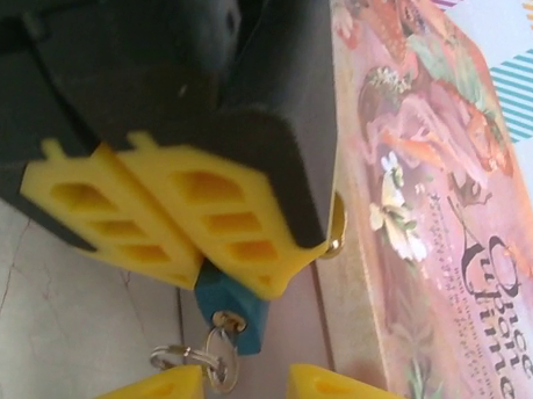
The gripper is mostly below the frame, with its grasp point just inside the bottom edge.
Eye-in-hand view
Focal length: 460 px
1. Could you tell me how far to the left or right the blue padlock at column 227, row 306 is from the fingers?
0.4 centimeters to the left.
2. How much more must the gripper move forward for its fingers to be level with the blue padlock at column 227, row 306?
1.4 centimeters.
3. wrist view, how much up or down to line the jaws with the blue padlock at column 227, row 306?
1.0 centimeters up.
